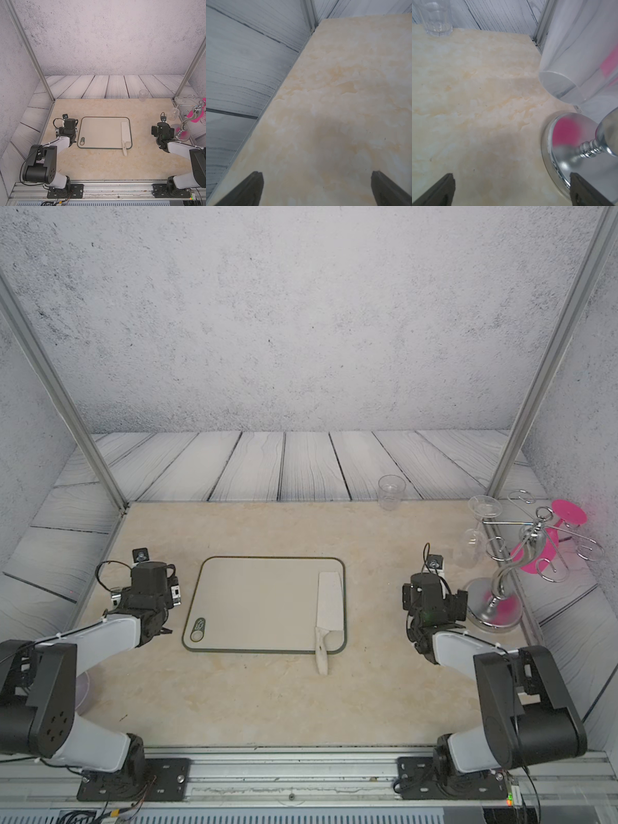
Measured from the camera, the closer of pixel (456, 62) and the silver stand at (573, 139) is the silver stand at (573, 139).
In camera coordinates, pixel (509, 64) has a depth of 11 in.
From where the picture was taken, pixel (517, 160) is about 7 in away.
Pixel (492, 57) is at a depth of 11 in.
